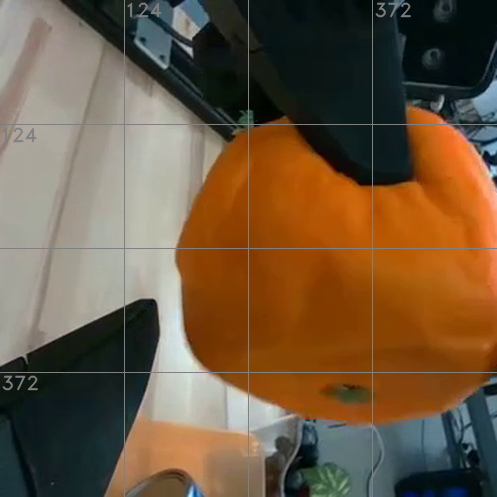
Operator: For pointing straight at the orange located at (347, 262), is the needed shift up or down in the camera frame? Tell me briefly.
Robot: Should be up.
